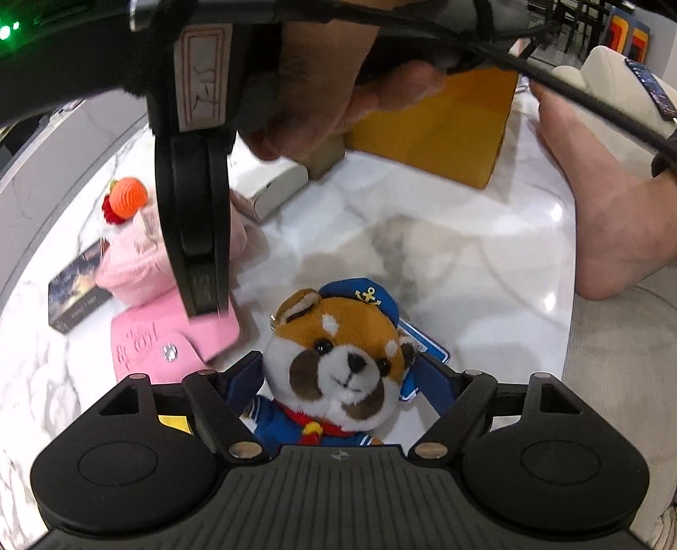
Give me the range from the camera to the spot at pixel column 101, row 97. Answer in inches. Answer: 37.5 inches
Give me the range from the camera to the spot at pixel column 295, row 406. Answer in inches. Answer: 4.4 inches
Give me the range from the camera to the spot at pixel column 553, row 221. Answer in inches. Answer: 7.1 inches
